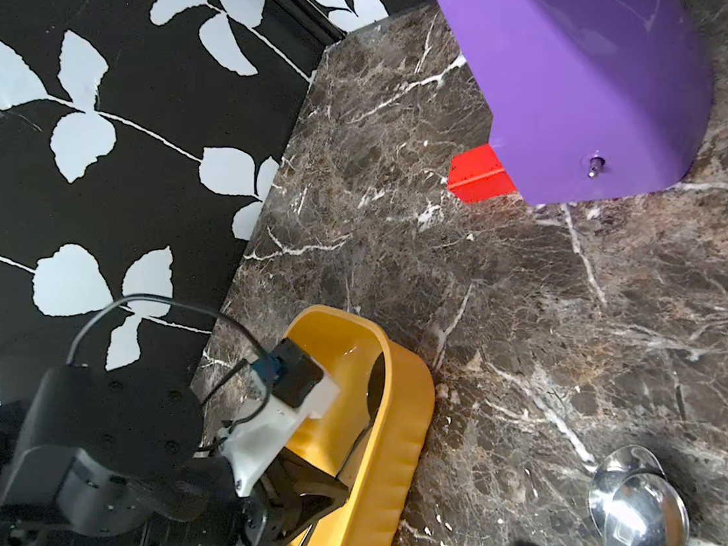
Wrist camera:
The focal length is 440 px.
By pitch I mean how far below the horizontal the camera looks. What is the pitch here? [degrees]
roughly 35 degrees
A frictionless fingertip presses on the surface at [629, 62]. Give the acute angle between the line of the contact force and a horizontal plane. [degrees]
roughly 15 degrees
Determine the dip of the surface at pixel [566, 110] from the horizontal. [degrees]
roughly 82 degrees
